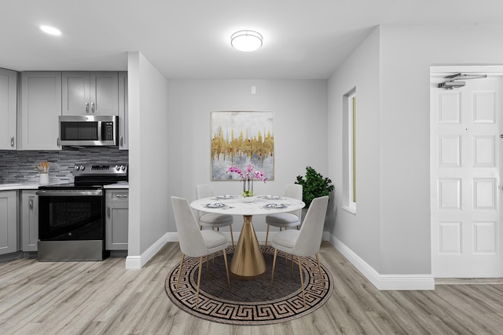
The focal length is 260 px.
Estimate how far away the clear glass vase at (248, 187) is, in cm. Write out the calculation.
Edge pixels: (247, 178), (248, 197)
Actual span ≈ 21.5 cm
Span in pixels = √((248 - 247)² + (197 - 178)²) = 19 px
Distance from the camera = focal length · actual span / span in pixels = 260 · 21.5 / 19 = 294.2 cm
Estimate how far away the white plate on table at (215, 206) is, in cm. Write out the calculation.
Edge pixels: (205, 206), (226, 206)
Actual span ≈ 21.5 cm
Span in pixels = 226 - 205 = 21 px
Distance from the camera = focal length · actual span / span in pixels = 260 · 21.5 / 21 = 266.2 cm
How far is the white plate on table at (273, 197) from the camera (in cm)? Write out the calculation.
Edge pixels: (263, 197), (280, 198)
Actual span ≈ 20.0 cm
Span in pixels = √((280 - 263)² + (198 - 197)²) = 17 px
Distance from the camera = focal length · actual span / span in pixels = 260 · 20.0 / 17 = 305.9 cm
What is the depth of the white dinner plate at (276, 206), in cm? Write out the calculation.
Edge pixels: (263, 206), (286, 206)
Actual span ≈ 23.1 cm
Span in pixels = 286 - 263 = 23 px
Distance from the camera = focal length · actual span / span in pixels = 260 · 23.1 / 23 = 261.1 cm
